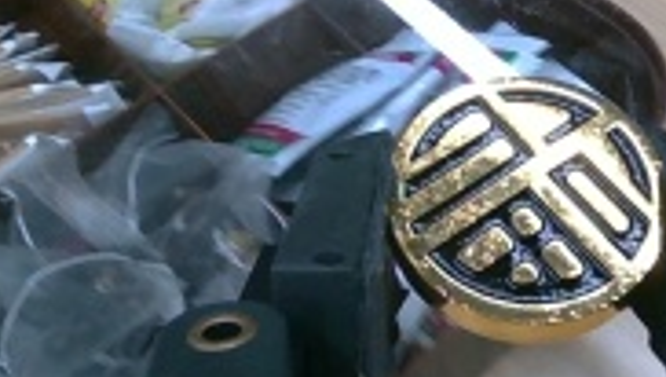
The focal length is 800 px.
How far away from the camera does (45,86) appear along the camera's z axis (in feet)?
0.920

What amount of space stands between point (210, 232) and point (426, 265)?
149 millimetres

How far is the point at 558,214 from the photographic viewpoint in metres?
0.087

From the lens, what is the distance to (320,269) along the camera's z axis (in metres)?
0.072

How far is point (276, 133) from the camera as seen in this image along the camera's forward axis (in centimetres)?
26.3

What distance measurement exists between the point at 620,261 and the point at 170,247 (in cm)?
16.6

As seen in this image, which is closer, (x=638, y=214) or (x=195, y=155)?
(x=638, y=214)

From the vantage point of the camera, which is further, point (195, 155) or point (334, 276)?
point (195, 155)

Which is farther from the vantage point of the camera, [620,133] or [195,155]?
[195,155]

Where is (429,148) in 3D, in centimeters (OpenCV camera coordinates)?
(1.2, -0.5, 9.4)

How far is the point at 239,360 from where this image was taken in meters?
0.065

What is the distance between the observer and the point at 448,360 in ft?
0.778

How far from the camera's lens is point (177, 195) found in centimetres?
23.7

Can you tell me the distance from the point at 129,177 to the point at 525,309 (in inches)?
6.88

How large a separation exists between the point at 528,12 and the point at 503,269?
213mm

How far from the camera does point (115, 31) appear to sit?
0.281m

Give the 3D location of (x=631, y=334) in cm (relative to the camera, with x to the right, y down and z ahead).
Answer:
(9.9, 4.9, 25.7)

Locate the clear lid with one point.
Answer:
(42, 228)
